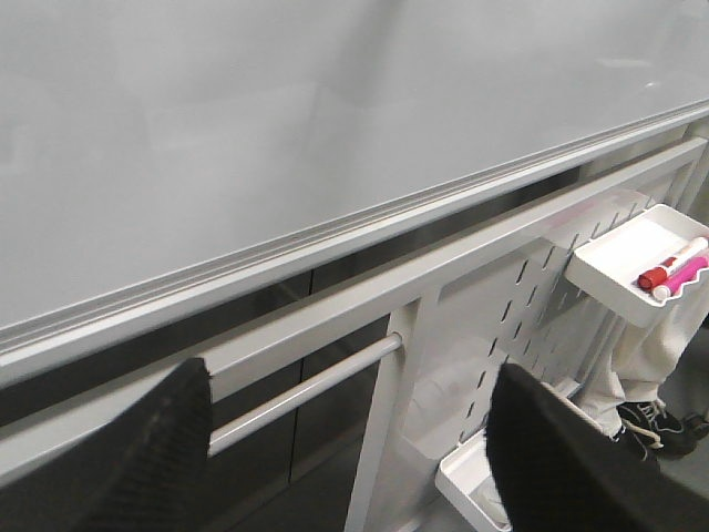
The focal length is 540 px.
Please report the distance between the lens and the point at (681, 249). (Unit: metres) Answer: Around 0.569 metres.
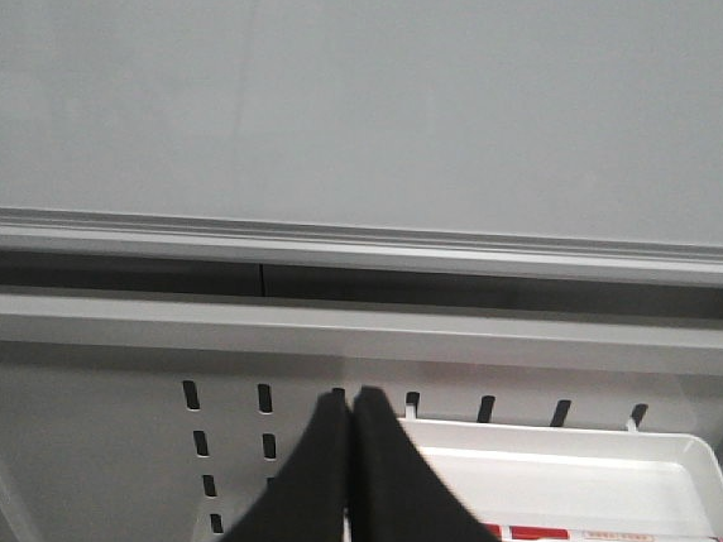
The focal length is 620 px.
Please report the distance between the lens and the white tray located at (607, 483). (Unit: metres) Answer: Around 0.310 metres.
